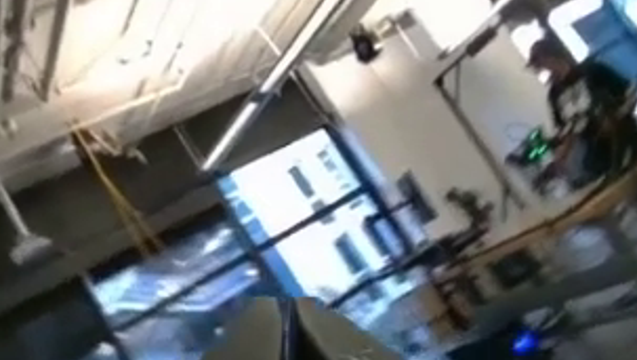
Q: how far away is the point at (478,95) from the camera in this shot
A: 449.3 centimetres
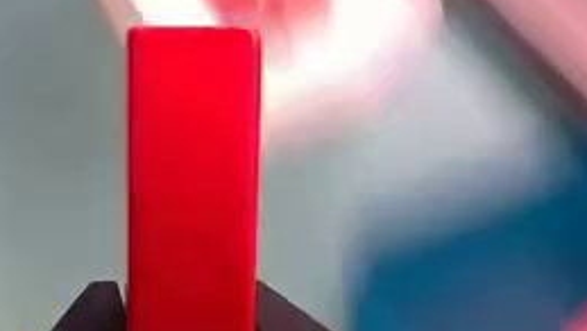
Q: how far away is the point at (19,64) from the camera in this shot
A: 39.7 centimetres
